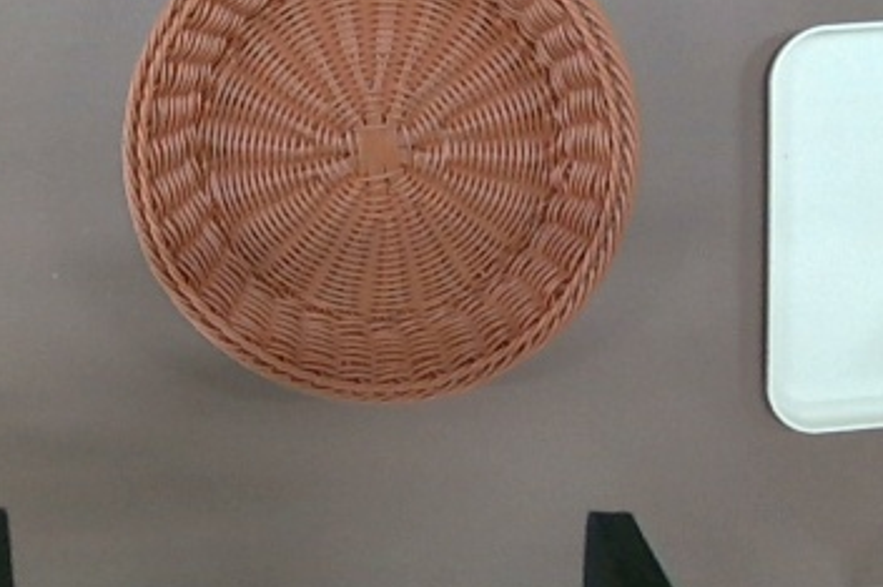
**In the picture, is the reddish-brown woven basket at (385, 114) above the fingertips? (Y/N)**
Y.

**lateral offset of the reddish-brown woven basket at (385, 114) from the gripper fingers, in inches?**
It comes to 0.7 inches right.

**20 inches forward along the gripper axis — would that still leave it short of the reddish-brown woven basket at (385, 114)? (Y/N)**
N.

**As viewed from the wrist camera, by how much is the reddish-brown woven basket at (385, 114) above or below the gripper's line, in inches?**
About 1.6 inches up.

